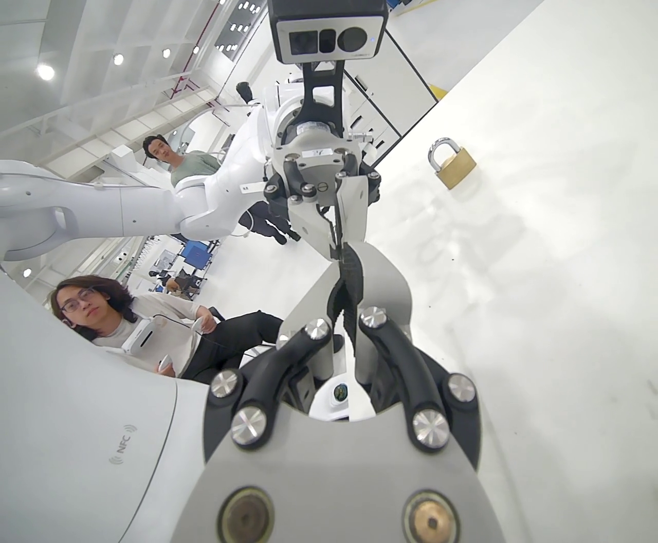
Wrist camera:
- In three-dimensional space, how far apart are the padlock near (455, 166) and the surface at (421, 140)?
A) 87 mm B) 43 mm C) 362 mm D) 177 mm
- D)
- What's the depth of the surface at (415, 80) in this frame?
A) 856 mm B) 8265 mm C) 1822 mm D) 3881 mm
- C)
- I'd like to know the distance between the surface at (397, 124) and the surface at (323, 306).
A) 1499 mm B) 2166 mm
- B)
- Ranking the surface at (323, 306) and the padlock near (455, 166) by distance from the camera, which comes out farther?
A) the padlock near (455, 166) B) the surface at (323, 306)
- A)
- From the camera's viewpoint, is the surface at (90, 68) closer in than the surface at (245, 474)?
A) Yes B) No
- B)
- Is the surface at (421, 140) at less than 300 mm from the camera?
A) Yes B) No
- B)
- what's the gap in depth from the surface at (377, 322) to the surface at (397, 124)
A) 3904 mm B) 1838 mm C) 8292 mm D) 865 mm
- B)
